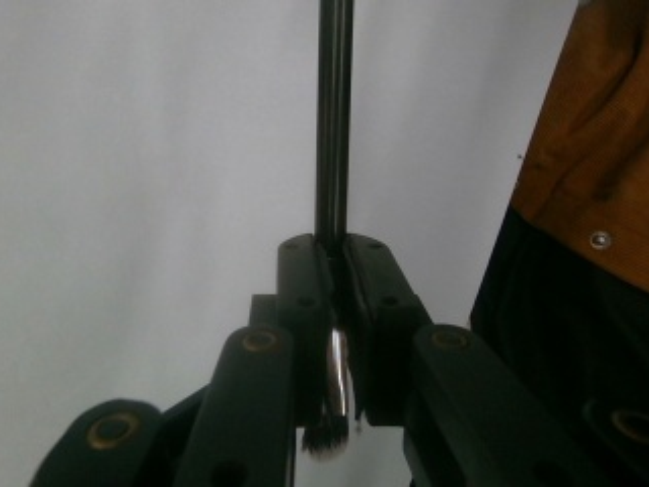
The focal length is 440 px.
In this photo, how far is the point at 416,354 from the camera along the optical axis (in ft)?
0.23

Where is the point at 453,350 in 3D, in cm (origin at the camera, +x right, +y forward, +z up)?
(2.0, 7.0, -1.7)

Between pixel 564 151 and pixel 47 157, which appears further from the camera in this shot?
pixel 564 151

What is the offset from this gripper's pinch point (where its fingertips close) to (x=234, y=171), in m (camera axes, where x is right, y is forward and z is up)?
(-0.039, 0.072, 0.038)

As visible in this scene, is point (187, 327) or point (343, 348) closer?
point (343, 348)

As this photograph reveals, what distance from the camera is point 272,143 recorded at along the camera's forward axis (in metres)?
0.19

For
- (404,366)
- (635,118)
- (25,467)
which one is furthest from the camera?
(635,118)

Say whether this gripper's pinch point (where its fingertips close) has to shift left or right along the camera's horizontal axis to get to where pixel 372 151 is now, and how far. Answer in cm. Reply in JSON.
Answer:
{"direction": "right", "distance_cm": 2.1}

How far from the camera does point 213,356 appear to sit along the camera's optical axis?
179 millimetres

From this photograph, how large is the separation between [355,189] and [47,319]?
0.455 feet

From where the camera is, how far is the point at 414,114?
0.20 m

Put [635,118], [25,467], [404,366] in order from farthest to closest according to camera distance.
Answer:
[635,118]
[25,467]
[404,366]

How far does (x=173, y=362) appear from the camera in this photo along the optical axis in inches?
6.92

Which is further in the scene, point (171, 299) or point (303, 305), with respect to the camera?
point (171, 299)

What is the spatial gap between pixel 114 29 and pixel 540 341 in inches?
11.06

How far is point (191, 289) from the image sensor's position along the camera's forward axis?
0.18m

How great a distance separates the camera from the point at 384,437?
7.57 inches

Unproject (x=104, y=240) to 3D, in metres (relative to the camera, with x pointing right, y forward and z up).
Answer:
(-0.090, 0.173, 0.001)

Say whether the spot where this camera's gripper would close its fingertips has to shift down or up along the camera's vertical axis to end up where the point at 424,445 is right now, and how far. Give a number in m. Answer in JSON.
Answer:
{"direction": "down", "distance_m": 0.024}

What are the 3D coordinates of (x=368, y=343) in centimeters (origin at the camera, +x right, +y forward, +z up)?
(0.8, 7.8, -1.8)

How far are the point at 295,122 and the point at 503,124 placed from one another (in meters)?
0.10

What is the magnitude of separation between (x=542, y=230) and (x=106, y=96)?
25.8cm

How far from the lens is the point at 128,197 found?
0.18 metres

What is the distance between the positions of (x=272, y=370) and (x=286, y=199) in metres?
0.13

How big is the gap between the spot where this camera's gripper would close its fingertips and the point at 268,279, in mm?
76

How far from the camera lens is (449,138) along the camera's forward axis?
0.677 feet

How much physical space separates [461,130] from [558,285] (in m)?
0.12
